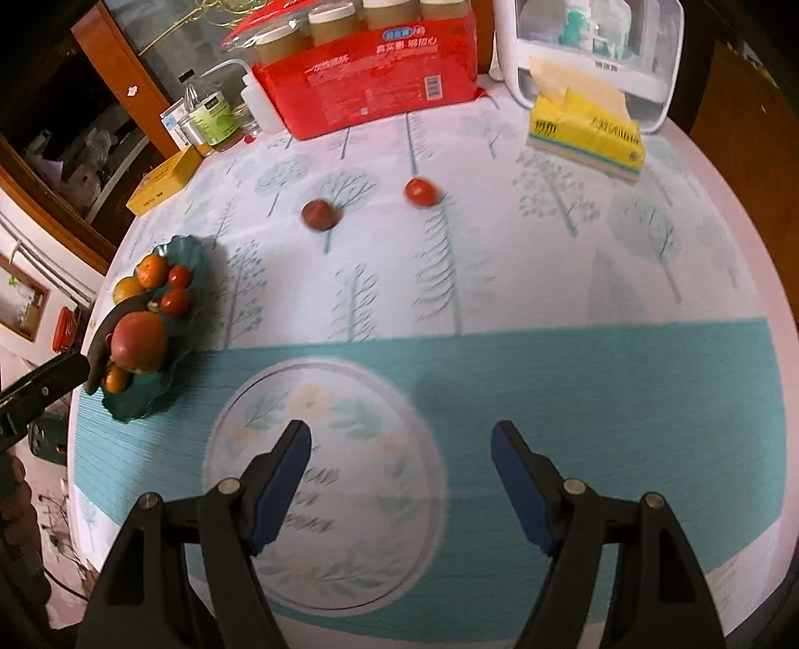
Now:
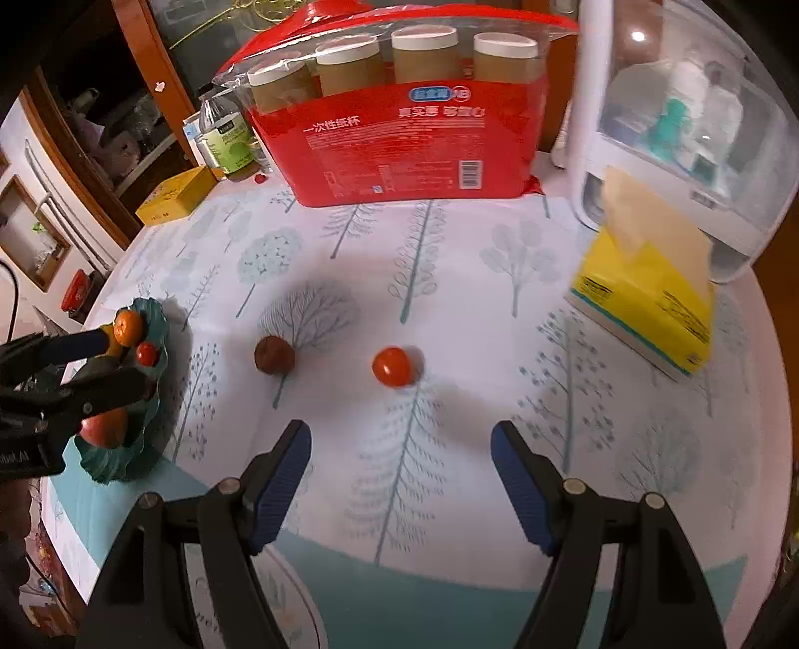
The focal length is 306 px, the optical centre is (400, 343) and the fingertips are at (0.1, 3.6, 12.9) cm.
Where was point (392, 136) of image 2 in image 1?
[373, 66]
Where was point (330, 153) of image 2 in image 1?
[326, 87]
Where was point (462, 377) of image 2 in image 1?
[474, 193]
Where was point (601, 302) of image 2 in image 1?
[552, 135]
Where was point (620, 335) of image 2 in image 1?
[575, 158]
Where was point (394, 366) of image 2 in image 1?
[423, 187]
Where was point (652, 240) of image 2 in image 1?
[572, 87]
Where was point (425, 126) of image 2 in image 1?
[396, 56]
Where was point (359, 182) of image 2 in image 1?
[349, 107]
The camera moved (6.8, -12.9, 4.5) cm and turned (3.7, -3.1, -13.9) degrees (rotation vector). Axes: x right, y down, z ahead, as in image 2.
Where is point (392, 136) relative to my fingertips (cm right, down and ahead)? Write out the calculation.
Same point in image 1: (373, 66)
Lens distortion: too large to triangulate
Depth ≈ 23.3 cm
Right of the camera ≈ -0.8 cm
Down from the camera ≈ -19.0 cm
Offset = (right, down, depth) − fingertips = (-0.8, -19.0, 23.3) − (0.1, 3.6, 12.9) = (-0.9, -22.6, 10.4) cm
Between the fingers? no
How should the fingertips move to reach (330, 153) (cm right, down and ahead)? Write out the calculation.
Same point in image 1: (326, 87)
Lens distortion: too large to triangulate
Depth ≈ 25.4 cm
Right of the camera ≈ -7.0 cm
Down from the camera ≈ -18.8 cm
Offset = (right, down, depth) − fingertips = (-7.0, -18.8, 25.4) − (0.1, 3.6, 12.9) = (-7.1, -22.4, 12.5) cm
Between the fingers? no
